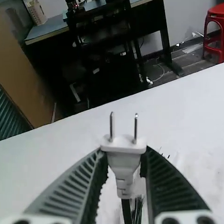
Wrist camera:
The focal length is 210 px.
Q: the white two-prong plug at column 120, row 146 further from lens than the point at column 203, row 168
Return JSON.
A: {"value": false}
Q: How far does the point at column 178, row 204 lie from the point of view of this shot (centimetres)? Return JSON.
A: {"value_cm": 8.3}
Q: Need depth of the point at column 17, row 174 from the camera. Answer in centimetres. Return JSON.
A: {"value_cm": 44.2}
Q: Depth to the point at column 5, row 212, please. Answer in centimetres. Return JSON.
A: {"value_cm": 37.2}
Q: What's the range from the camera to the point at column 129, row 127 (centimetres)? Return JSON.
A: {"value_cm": 44.3}
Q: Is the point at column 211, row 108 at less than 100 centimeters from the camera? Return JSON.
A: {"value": true}
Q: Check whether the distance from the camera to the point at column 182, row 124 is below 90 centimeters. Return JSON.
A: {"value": true}
